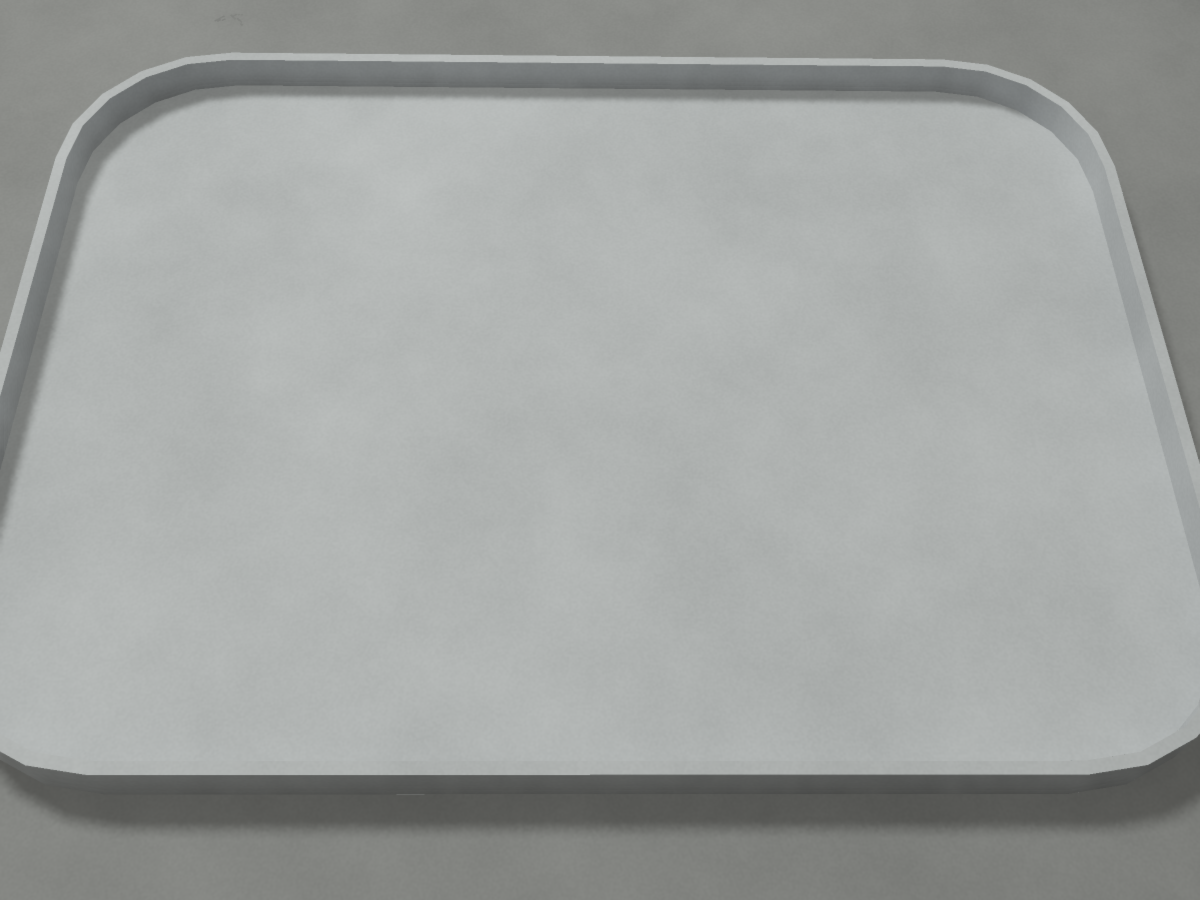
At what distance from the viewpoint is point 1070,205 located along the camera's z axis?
374mm

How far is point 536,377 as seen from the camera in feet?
1.114

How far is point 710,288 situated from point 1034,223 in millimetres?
93

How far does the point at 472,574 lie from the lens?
310mm

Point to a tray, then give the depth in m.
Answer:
(590, 436), 0.330 m

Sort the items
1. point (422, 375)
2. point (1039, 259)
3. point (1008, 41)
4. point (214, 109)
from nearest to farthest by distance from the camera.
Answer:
point (422, 375)
point (1039, 259)
point (214, 109)
point (1008, 41)

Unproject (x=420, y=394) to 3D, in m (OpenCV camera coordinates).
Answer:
(-0.045, -0.014, 0.336)

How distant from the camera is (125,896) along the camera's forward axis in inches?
10.75

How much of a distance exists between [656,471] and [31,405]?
155mm

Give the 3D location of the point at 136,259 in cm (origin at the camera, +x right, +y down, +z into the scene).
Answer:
(-12.3, -5.1, 35.7)

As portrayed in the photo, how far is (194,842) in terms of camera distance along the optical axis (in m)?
0.279

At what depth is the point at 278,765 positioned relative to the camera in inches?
10.83

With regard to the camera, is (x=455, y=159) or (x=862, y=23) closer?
(x=455, y=159)

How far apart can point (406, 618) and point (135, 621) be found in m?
0.061

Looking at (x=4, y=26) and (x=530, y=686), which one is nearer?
(x=530, y=686)

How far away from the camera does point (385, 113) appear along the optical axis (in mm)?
388

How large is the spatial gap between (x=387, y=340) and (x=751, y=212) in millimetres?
106

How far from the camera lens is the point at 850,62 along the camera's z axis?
38.9cm
